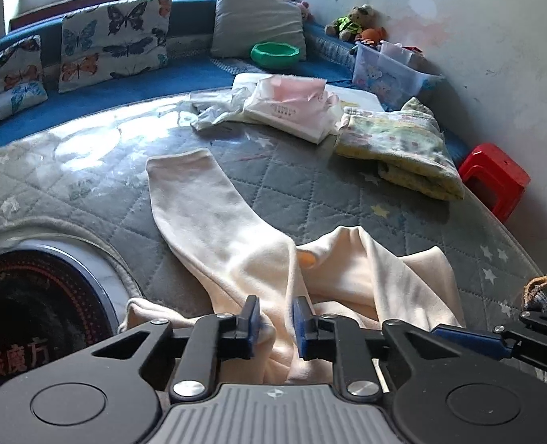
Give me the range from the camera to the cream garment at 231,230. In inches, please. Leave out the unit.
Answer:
10.2
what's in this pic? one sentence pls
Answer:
A black gripper is over a crumpled cream cloth item on a dark star-patterned surface, with a blue sofa behind.
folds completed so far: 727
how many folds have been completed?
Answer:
727 folds have been completed.
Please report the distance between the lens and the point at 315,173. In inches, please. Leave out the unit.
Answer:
13.5
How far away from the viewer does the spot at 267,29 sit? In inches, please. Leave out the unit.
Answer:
59.4
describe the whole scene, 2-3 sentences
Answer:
A crumpled cream cloth item lies on a dark grey surface with a star pattern, with black gripper fingers in the foreground. Behind it are a pale plastic packet and a folded yellowish patterned cloth, and a round black object is at the left. In the background there's a blue sofa with patterned cushions, a green dish-like item, a plastic bin with toys, and a red stool-like object.
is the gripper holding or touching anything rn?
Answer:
The fingers are right over the cream cloth, but I can't tell if they're touching or gripping it.
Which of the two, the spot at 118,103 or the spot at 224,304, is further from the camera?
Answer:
spot at 118,103
